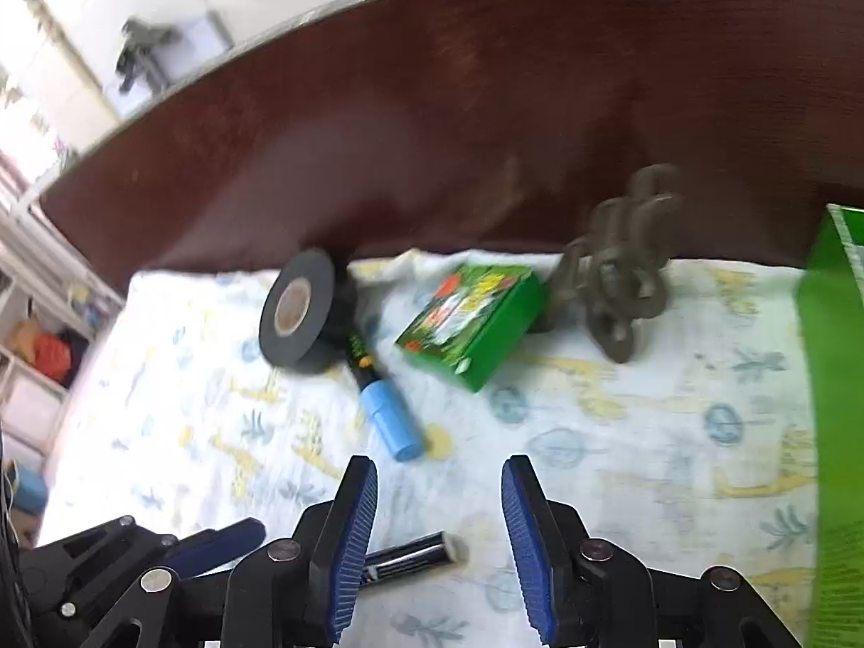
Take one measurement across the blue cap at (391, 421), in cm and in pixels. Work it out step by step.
True size: about 4.2 cm
Endpoints: (371, 383), (411, 458)
Apparent size = sqrt((411 - 371)^2 + (458 - 383)^2) = 85 px
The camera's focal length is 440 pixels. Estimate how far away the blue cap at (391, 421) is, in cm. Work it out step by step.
Depth = focal length * true size / apparent size = 440 * 4.2 / 85 = 21.7 cm
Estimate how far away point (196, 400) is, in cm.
27.6
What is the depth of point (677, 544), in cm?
14.8
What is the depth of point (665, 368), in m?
0.19
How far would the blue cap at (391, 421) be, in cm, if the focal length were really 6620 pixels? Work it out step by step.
Depth = focal length * true size / apparent size = 6620 * 4.2 / 85 = 327.1 cm
